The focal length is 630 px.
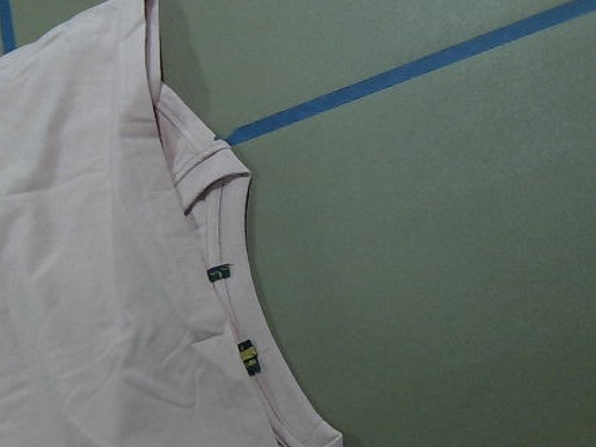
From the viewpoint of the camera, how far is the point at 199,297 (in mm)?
342

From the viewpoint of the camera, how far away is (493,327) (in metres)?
0.29

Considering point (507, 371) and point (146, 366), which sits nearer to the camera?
point (507, 371)

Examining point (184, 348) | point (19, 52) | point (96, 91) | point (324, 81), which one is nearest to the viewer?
point (184, 348)

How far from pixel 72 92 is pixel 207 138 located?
0.347ft

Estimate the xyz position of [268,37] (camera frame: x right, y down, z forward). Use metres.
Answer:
(-0.017, -0.111, 0.382)

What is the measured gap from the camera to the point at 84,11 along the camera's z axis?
430 mm

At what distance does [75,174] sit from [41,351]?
0.350ft

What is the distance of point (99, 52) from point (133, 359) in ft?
0.66

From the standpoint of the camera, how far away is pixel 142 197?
36.1cm

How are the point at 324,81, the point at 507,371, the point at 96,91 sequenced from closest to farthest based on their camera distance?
1. the point at 507,371
2. the point at 324,81
3. the point at 96,91

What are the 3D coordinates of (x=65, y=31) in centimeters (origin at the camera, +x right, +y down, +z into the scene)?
(-15.2, -12.6, 42.9)

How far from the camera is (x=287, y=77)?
1.214 feet

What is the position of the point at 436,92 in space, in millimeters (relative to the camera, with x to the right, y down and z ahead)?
(75, -70, 338)

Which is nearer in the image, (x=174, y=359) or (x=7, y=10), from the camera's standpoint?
(x=174, y=359)

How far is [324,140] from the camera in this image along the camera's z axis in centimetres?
35.0

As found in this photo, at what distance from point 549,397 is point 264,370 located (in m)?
0.14

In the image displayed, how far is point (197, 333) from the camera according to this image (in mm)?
337

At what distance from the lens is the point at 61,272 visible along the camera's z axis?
369mm

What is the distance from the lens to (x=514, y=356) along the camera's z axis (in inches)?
11.33

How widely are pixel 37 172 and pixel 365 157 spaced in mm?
205

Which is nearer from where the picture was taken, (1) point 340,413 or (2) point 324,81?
(1) point 340,413

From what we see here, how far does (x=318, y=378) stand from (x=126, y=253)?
0.13 m
